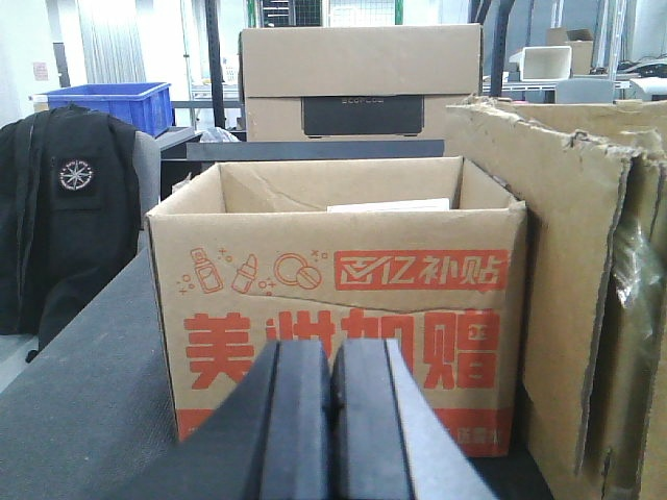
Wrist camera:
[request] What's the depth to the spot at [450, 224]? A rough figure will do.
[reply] 28 cm
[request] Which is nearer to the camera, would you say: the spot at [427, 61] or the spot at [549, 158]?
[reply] the spot at [549, 158]
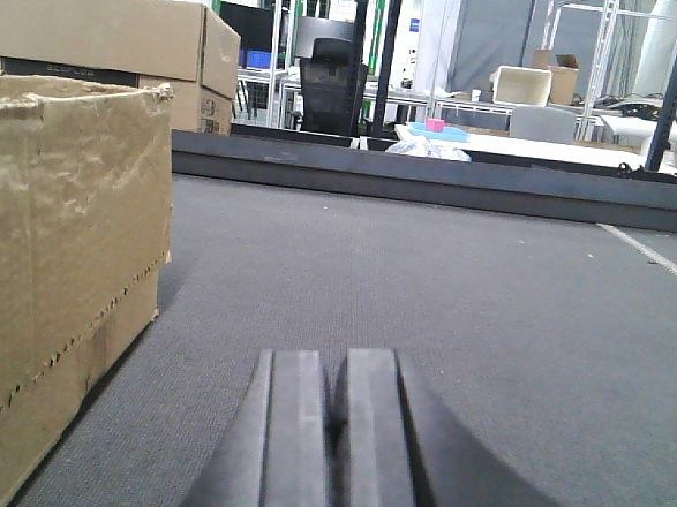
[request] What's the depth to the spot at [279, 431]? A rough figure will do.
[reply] 9 cm
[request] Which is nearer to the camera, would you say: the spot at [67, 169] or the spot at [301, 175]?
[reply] the spot at [67, 169]
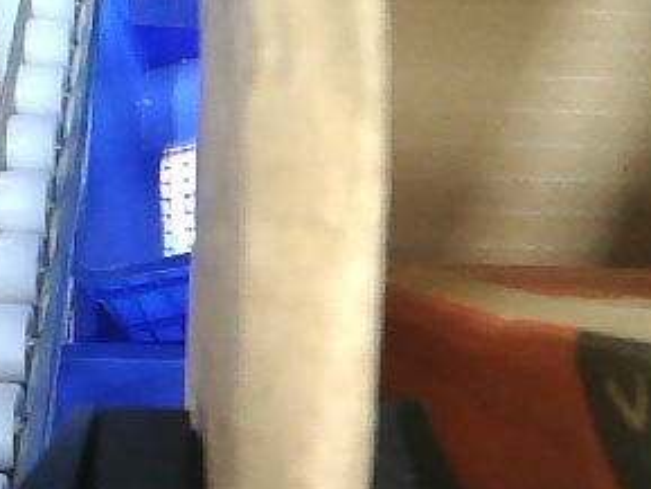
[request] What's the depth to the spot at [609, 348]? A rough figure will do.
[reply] 12 cm
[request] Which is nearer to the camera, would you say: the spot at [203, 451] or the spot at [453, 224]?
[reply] the spot at [203, 451]
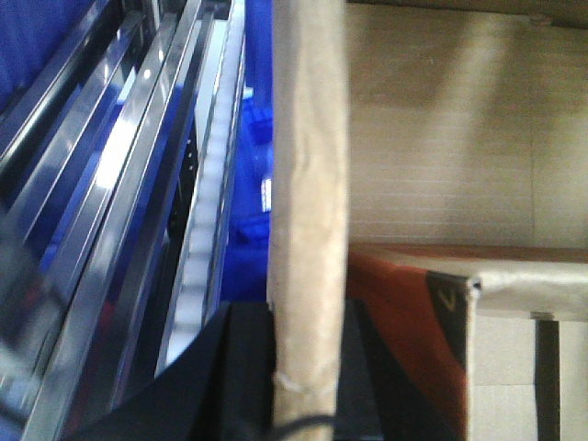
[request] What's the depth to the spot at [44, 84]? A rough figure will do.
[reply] 56 cm
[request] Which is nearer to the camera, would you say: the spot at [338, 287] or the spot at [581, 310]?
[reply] the spot at [338, 287]
